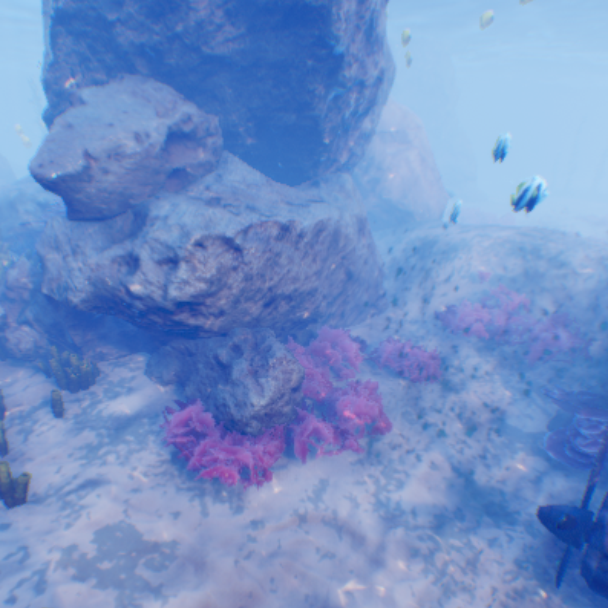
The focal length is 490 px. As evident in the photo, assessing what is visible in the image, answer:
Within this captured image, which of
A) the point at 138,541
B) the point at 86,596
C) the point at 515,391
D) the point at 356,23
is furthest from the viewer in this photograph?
the point at 515,391

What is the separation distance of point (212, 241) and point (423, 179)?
52.0 feet

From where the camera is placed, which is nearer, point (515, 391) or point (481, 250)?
point (515, 391)

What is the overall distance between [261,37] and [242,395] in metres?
6.91

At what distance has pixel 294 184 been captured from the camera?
13.1m

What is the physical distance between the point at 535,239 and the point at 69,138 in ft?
45.5

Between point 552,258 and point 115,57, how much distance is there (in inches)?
485

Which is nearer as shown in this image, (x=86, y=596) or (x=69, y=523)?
(x=86, y=596)

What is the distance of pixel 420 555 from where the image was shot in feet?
21.6

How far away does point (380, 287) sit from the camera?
14.2m

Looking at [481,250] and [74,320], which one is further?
[481,250]

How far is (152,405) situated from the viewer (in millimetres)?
8698

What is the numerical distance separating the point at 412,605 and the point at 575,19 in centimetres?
4364

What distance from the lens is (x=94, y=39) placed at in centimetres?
992

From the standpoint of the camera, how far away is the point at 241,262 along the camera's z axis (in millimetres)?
8444

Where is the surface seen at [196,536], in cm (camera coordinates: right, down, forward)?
(-141, 307, 602)

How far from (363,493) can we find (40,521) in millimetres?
4704

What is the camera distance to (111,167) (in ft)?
28.8

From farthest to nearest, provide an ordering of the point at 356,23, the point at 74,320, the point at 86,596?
1. the point at 356,23
2. the point at 74,320
3. the point at 86,596

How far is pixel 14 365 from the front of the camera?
9.57 meters

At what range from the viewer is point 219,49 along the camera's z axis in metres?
10.2

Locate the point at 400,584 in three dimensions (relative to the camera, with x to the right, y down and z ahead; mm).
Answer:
(1259, 3682, 6086)

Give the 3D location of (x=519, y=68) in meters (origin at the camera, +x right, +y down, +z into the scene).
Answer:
(24.40, -26.36, 62.12)
